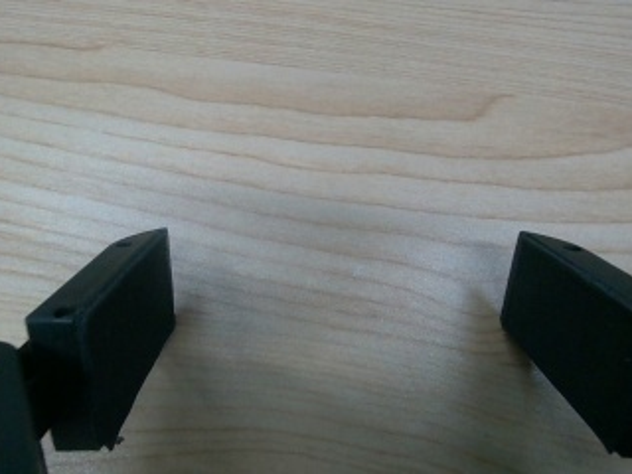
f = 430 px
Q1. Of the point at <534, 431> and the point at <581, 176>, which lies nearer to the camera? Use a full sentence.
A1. The point at <534, 431> and the point at <581, 176> differ in depth, and the closer of them is the point at <534, 431>.

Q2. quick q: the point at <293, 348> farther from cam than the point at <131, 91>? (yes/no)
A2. no

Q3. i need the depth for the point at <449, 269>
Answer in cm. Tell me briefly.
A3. The depth of the point at <449, 269> is 12.6 centimeters.

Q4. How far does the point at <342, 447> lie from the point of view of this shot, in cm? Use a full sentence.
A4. Along the camera's viewing axis, the point at <342, 447> is 11.2 centimeters out.

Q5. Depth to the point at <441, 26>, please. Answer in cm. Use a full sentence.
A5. The camera sees the point at <441, 26> at a depth of 15.8 centimeters.

